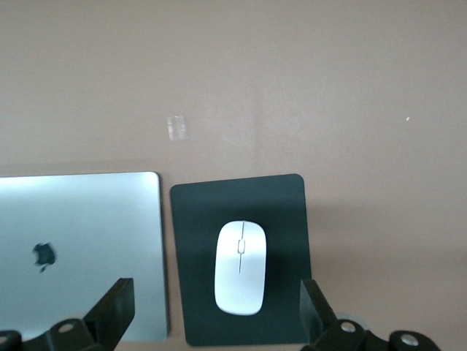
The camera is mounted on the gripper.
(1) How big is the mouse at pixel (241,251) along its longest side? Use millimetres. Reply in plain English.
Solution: The longest measurement of the mouse at pixel (241,251) is around 110 millimetres.
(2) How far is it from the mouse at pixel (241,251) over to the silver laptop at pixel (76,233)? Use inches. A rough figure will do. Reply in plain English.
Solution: The distance from the mouse at pixel (241,251) to the silver laptop at pixel (76,233) is 8 inches.
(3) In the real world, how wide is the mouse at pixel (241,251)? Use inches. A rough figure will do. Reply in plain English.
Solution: The mouse at pixel (241,251) is roughly 2 inches across.
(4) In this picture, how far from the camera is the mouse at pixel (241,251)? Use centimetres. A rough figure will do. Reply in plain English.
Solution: The camera sees the mouse at pixel (241,251) at a depth of 32 centimetres.
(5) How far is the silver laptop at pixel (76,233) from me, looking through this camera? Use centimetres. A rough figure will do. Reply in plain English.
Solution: The depth of the silver laptop at pixel (76,233) is 35 centimetres.
